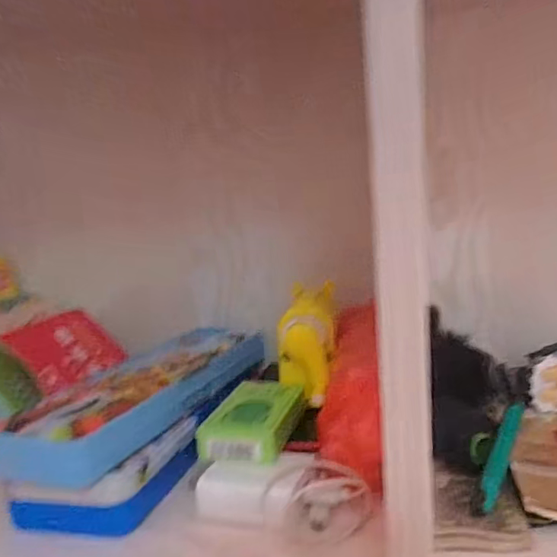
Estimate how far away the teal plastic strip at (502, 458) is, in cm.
30.4
